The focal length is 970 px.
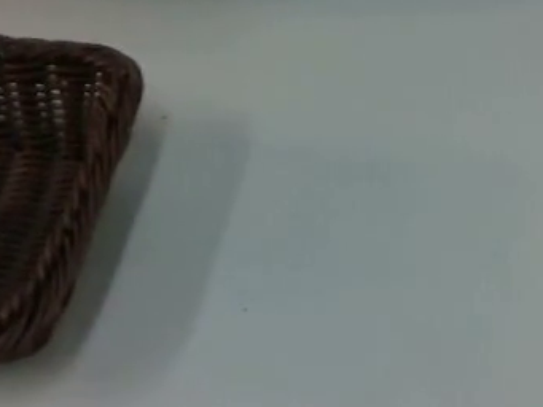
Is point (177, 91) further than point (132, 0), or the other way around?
point (132, 0)

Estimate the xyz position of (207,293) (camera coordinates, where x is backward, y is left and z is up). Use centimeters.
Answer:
(-48.9, 3.2, -4.5)

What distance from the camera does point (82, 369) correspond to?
1.530 ft

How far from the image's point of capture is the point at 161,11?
0.65 meters

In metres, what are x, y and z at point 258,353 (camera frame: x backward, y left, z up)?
(-0.461, 0.006, -0.072)

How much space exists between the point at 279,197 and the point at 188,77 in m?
0.12

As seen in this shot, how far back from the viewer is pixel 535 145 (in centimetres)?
53.6

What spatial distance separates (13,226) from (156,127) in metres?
0.11

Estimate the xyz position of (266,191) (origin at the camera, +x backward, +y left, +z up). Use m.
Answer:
(-0.533, 0.003, 0.007)

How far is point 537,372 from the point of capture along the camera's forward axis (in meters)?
0.44

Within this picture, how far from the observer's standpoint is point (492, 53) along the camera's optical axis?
0.59 m

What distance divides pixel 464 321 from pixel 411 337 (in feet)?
0.09

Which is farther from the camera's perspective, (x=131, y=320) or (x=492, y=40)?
(x=492, y=40)

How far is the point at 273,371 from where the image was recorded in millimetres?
454

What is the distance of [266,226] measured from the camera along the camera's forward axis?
515 mm

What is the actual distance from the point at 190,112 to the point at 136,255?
110mm

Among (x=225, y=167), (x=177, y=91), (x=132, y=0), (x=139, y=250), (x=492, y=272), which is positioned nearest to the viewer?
(x=492, y=272)

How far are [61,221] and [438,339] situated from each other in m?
0.18

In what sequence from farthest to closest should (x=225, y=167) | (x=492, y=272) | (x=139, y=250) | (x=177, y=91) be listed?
1. (x=177, y=91)
2. (x=225, y=167)
3. (x=139, y=250)
4. (x=492, y=272)

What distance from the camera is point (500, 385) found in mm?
436

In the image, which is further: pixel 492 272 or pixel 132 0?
pixel 132 0

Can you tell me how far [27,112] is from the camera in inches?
21.45

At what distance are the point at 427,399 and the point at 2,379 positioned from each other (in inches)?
7.88
